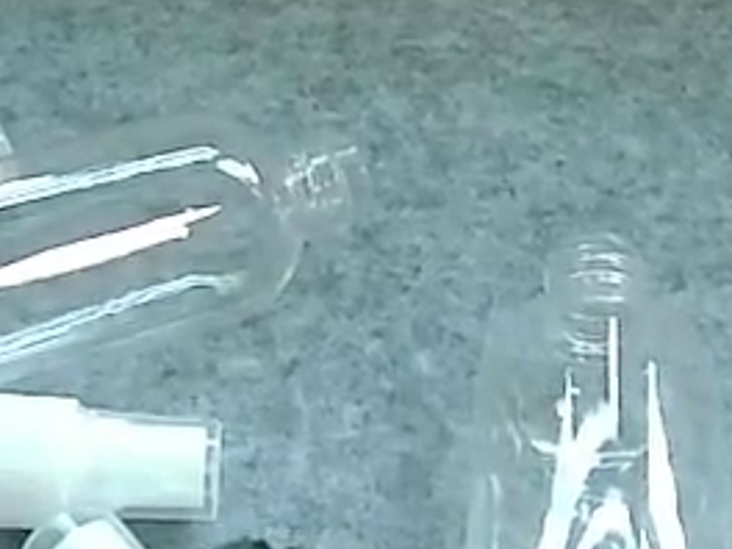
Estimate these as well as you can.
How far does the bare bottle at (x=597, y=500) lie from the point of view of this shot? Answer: 0.221m
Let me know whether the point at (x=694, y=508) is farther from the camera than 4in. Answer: Yes
